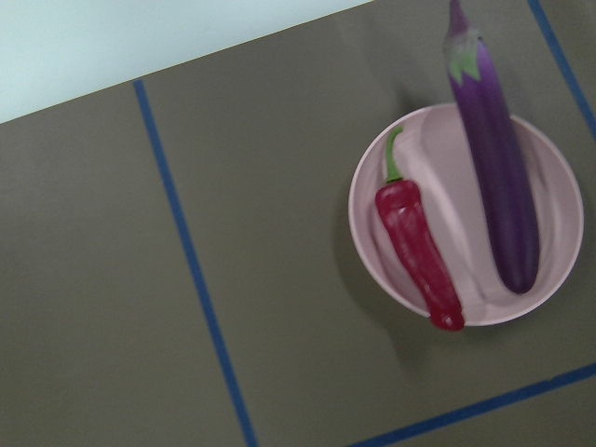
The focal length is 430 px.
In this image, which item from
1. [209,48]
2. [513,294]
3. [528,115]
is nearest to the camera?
[513,294]

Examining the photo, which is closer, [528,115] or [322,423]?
[322,423]

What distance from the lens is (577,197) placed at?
37.1 centimetres

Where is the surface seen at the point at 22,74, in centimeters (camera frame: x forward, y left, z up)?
(44.1, 28.2, 15.5)

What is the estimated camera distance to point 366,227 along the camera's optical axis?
392 mm

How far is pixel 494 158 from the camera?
0.373m

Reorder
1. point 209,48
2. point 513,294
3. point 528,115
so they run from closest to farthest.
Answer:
point 513,294 → point 528,115 → point 209,48

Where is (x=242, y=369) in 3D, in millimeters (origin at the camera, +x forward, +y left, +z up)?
(390, 50, -130)

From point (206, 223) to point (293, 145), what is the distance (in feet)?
0.366

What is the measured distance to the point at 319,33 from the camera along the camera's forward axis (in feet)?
1.411

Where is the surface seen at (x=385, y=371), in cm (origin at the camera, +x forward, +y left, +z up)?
(38.5, -7.8, -13.0)

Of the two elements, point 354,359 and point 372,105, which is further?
point 372,105

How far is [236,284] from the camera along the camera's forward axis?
0.400 m

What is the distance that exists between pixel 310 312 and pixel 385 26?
28.9 centimetres

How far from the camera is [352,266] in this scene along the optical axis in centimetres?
39.9

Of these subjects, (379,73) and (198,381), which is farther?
(379,73)

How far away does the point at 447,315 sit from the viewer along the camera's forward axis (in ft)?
1.178

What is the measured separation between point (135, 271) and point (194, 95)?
0.180m

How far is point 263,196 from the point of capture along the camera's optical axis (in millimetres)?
410

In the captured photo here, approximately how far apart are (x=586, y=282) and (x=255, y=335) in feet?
0.992

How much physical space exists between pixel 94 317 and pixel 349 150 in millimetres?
285

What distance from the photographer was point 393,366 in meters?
0.385

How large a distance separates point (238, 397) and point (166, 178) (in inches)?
8.44
